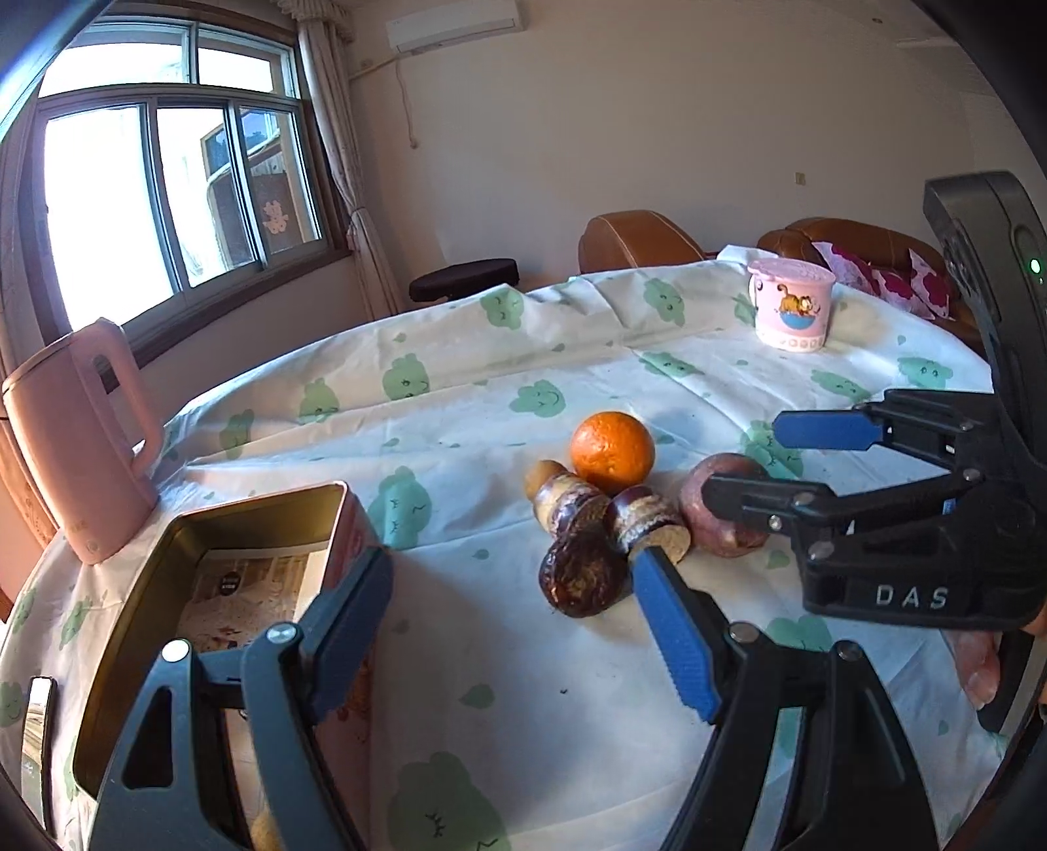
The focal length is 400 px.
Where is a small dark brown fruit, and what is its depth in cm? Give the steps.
Location: (583, 574)
Endpoints: (549, 601), (612, 548)
Size in pixels = sqrt((612 - 549)^2 + (601 - 548)^2) = 82 px
Physical size: about 3.4 cm
Distance = focal length * physical size / size in pixels = 400 * 3.4 / 82 = 16.6 cm
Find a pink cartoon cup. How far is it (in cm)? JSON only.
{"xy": [790, 294], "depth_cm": 29.9}
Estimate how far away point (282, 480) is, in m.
0.279
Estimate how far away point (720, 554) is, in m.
0.157
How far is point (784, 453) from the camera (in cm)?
21.1
